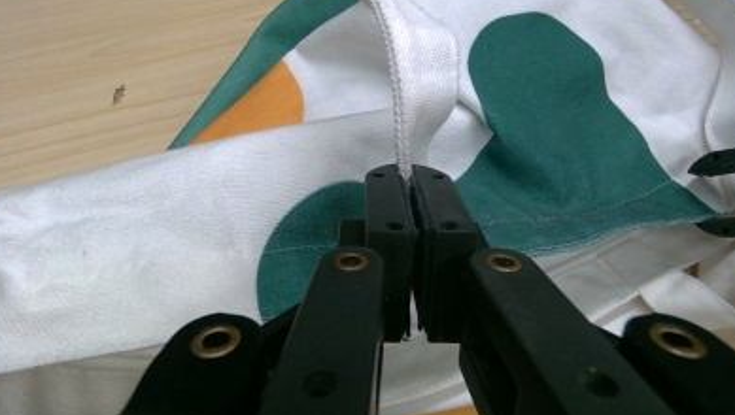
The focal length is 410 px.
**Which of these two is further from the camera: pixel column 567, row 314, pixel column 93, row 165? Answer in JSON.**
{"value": "pixel column 93, row 165"}

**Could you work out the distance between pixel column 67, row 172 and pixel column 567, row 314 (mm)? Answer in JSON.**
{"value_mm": 249}

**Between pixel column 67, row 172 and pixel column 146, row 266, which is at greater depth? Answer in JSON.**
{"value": "pixel column 67, row 172"}

